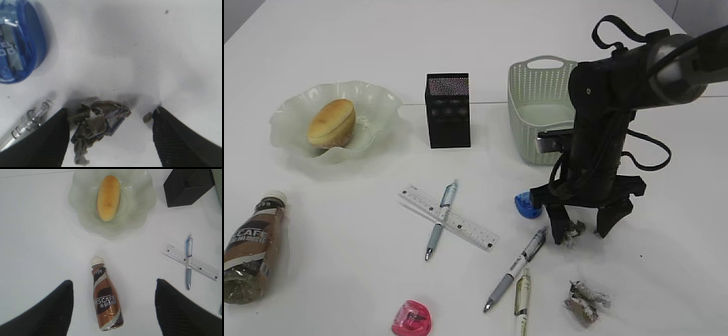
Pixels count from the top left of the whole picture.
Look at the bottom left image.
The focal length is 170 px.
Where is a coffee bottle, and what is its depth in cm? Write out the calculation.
Pixel: (106, 300)
Endpoints: (97, 257), (112, 329)
Size in pixels = sqrt((112 - 97)**2 + (329 - 257)**2) = 74 px
Real size ~ 16.3 cm
Distance from the camera = focal length * real size / size in pixels = 170 * 16.3 / 74 = 37.4 cm
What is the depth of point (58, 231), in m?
0.46
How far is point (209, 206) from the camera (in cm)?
49.6
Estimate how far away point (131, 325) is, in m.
0.43
